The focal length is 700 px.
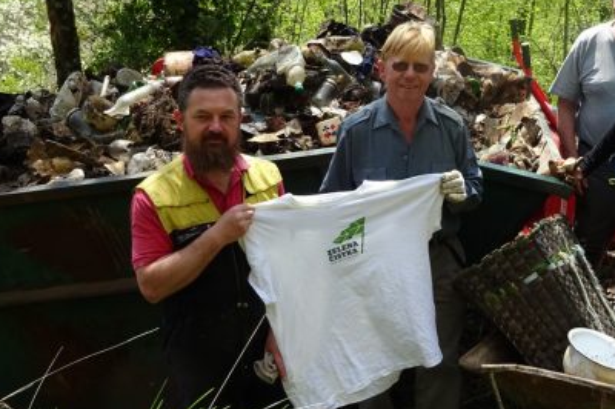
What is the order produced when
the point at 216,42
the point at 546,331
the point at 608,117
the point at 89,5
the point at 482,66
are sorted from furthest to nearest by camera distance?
the point at 89,5 → the point at 216,42 → the point at 482,66 → the point at 608,117 → the point at 546,331

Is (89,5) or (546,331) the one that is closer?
(546,331)

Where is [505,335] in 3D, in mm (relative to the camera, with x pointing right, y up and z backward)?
(819, -543, -2885)

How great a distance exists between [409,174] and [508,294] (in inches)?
24.5

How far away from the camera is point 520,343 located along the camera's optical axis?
2764 millimetres

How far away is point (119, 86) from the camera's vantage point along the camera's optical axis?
467cm

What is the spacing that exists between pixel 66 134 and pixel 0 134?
0.37 meters

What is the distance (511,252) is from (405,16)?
8.55 ft

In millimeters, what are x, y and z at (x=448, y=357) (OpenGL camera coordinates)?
(613, -661, -3054)

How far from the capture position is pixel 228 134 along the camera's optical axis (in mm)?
2576

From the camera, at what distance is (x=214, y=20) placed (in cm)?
1013

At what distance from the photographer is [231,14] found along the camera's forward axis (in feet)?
33.5

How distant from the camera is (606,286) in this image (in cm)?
473

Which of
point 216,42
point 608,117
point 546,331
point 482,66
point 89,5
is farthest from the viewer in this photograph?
point 89,5

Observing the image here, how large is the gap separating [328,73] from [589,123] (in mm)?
1679

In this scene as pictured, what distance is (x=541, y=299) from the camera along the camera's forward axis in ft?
8.89

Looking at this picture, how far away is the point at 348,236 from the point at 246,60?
8.84 feet

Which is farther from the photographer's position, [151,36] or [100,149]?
[151,36]

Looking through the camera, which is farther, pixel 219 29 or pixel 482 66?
pixel 219 29

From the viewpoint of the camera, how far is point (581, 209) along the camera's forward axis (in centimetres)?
348

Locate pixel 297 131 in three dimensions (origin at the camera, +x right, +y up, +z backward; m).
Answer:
(-0.05, 0.40, -3.88)

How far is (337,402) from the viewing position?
279 cm

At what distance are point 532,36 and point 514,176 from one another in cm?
1128
